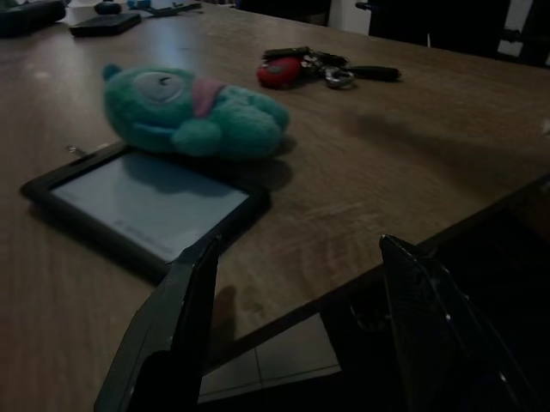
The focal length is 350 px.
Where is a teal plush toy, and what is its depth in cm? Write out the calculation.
Position in the image: (193, 112)
Endpoints: (104, 104), (288, 122)
Span in pixels = sqrt((288 - 104)^2 + (122 - 104)^2) = 185 px
True span: about 10.0 cm
Depth = focal length * true span / span in pixels = 350 * 10.0 / 185 = 18.9 cm
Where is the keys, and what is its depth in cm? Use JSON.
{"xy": [305, 67], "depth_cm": 33.0}
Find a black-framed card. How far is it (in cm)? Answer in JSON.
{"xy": [146, 206], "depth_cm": 15.9}
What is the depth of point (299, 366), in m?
0.863
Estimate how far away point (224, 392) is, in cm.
81.9
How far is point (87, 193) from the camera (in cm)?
16.7
